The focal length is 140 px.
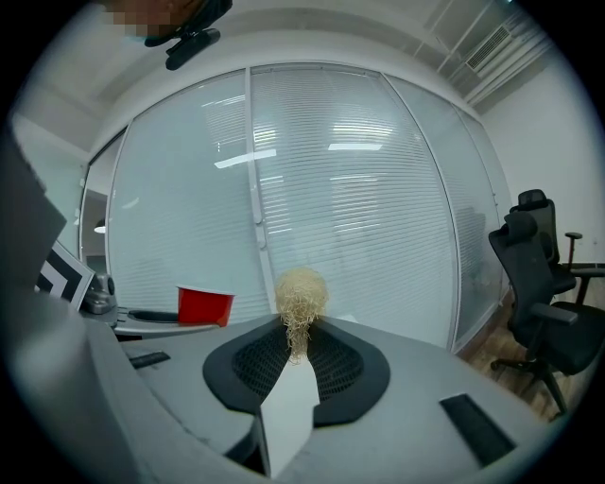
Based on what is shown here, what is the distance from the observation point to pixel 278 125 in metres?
0.56

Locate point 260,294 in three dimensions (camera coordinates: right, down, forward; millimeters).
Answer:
(-167, 211, 529)

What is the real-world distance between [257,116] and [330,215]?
0.61 metres

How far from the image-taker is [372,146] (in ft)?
1.93

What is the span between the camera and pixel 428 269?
584 millimetres

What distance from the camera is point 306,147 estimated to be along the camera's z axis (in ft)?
1.85

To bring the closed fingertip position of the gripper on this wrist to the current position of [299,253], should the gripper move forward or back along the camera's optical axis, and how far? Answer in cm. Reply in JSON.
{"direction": "forward", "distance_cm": 43.5}

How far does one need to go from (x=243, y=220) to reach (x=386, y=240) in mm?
605

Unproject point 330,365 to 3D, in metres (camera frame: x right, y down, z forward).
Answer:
(0.017, 0.078, 0.071)

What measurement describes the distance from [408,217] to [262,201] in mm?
670

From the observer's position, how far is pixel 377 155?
58.9cm

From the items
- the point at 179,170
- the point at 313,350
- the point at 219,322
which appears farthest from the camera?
the point at 179,170

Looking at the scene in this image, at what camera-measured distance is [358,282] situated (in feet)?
1.82

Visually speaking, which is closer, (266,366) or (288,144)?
(266,366)

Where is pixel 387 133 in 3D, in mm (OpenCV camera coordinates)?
(460, -587, 603)

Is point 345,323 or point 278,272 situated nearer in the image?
point 345,323

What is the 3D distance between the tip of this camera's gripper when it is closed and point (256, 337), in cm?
4.4

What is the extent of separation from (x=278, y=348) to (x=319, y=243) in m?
0.48

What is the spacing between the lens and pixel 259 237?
52.2cm

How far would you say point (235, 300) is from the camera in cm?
52.1

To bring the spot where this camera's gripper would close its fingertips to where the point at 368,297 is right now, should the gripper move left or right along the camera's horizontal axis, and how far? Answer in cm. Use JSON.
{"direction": "right", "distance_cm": 28.5}

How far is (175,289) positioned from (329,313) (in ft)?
2.26

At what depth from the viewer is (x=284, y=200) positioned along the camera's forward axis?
1.792ft

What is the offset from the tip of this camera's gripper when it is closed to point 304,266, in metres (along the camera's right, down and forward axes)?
(0.014, 0.044, 0.434)

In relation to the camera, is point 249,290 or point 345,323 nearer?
point 345,323

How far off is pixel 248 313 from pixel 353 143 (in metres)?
0.89

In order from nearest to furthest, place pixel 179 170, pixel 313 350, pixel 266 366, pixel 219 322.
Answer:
1. pixel 266 366
2. pixel 313 350
3. pixel 219 322
4. pixel 179 170
